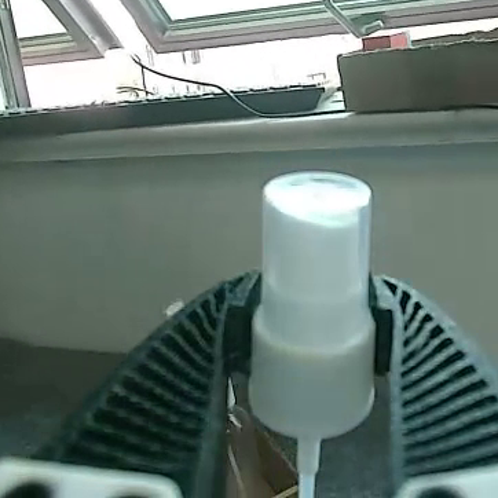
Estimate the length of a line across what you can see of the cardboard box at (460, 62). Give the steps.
Physical size ≈ 5.5 cm
Edge pixels: (456, 36), (467, 106)
Apparent size = √((467 − 456)² + (106 − 36)²) = 71 px
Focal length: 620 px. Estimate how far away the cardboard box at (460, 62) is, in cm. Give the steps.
Depth = focal length × physical size ÷ apparent size = 620 × 5.5 ÷ 71 = 48.0 cm
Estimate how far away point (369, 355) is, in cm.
11.8
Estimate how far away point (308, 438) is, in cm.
11.9
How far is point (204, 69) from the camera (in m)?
1.02
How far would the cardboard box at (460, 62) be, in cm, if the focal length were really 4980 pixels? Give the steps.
Depth = focal length × physical size ÷ apparent size = 4980 × 5.5 ÷ 71 = 385.8 cm
